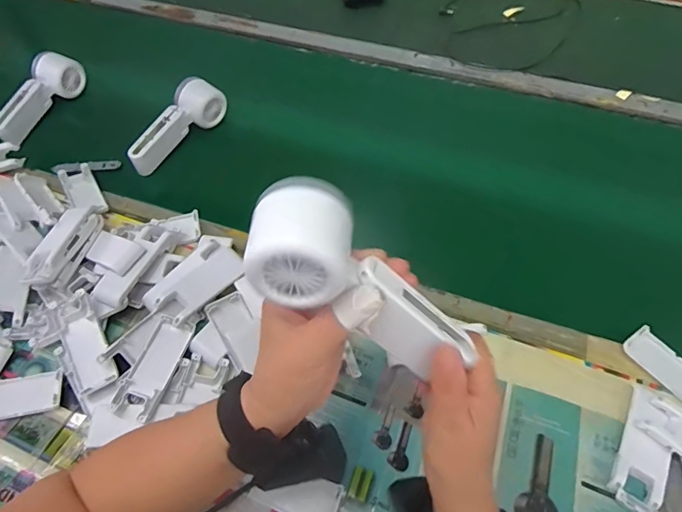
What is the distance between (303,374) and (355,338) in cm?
20.7

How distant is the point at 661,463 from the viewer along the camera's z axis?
0.42 meters

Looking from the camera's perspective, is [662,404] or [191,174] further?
[191,174]

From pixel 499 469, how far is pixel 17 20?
1060 millimetres

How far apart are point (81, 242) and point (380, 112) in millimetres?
490

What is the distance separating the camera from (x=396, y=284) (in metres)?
0.29

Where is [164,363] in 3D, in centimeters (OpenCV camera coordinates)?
(-17.4, 10.6, 44.8)

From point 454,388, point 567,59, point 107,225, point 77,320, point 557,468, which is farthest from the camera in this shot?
point 567,59

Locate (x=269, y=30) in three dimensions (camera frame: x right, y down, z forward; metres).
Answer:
(-0.127, -0.396, 0.810)

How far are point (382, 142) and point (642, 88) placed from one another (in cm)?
40.1

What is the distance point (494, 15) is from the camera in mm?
860

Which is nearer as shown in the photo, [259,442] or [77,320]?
[259,442]

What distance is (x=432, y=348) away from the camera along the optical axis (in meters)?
0.29

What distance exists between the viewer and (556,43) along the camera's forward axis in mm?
811

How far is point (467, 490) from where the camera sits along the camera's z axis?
303 mm

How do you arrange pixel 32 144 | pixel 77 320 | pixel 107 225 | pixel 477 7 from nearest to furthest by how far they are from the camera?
pixel 77 320 → pixel 107 225 → pixel 32 144 → pixel 477 7

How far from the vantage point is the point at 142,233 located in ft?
1.70

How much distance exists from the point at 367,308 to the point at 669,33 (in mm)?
858

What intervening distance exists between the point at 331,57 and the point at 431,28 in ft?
0.69

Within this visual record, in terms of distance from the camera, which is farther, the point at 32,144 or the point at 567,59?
the point at 567,59

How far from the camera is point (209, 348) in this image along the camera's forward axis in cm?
46.8

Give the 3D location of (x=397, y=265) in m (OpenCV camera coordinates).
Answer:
(0.035, 0.006, 0.295)

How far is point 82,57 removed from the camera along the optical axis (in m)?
0.77
